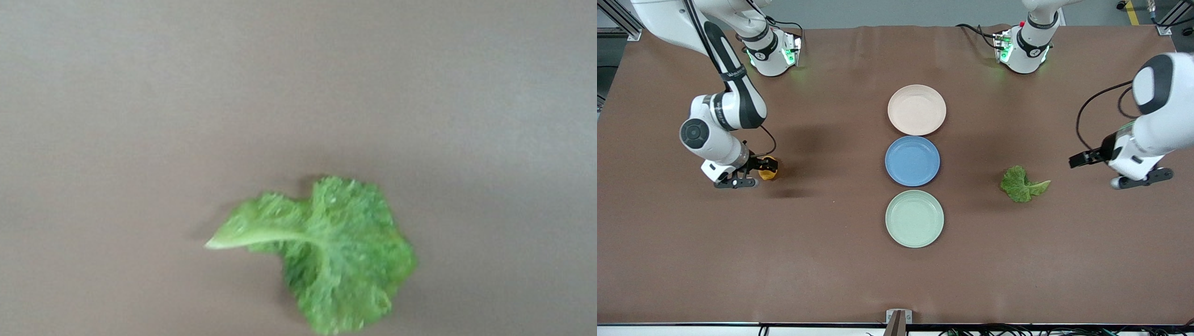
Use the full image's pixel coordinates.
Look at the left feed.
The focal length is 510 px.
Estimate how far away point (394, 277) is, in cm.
43.3
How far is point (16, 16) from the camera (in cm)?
38.8
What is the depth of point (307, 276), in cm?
43.2
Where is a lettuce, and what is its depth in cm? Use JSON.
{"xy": [335, 253], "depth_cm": 41.9}
